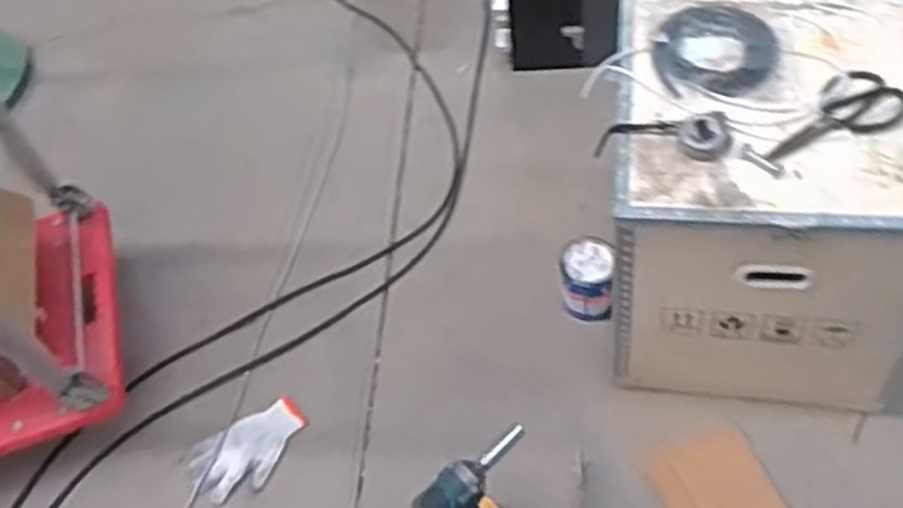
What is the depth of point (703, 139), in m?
1.238
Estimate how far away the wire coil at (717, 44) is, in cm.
135.1
